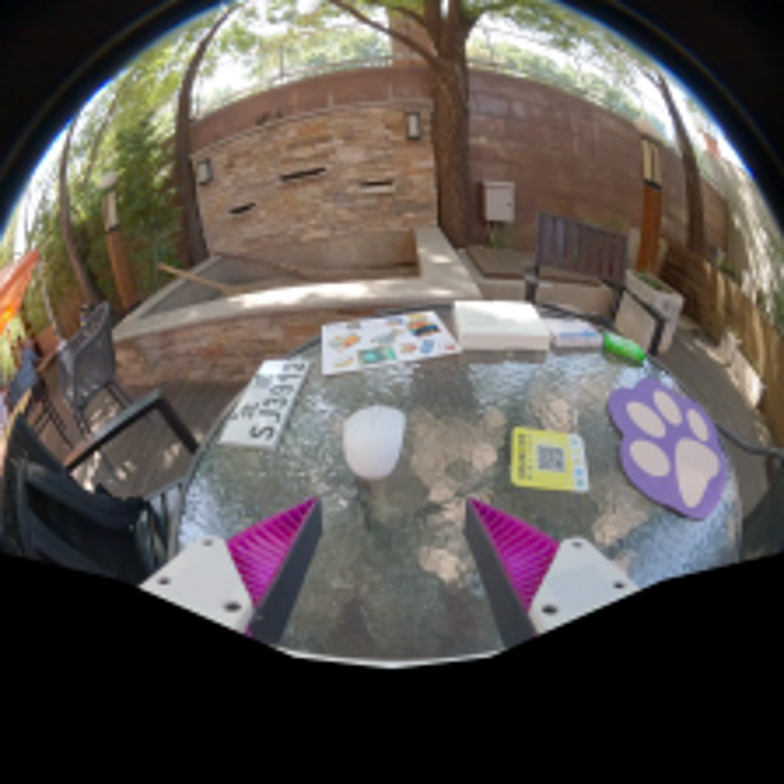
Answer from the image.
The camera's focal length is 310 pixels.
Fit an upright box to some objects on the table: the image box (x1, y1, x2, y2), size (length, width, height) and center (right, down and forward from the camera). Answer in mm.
white computer mouse: [343, 406, 406, 480], [74, 64, 32], [-18, 55, 311] mm

